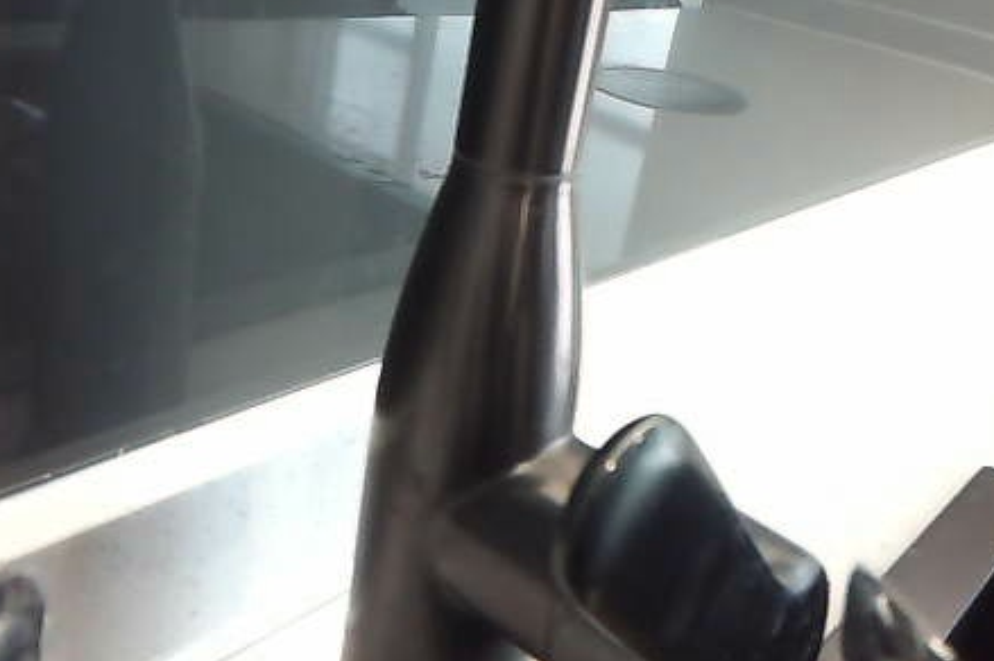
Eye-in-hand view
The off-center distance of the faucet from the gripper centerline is 0.4 cm right.
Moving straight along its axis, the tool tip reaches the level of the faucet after 6.8 cm.
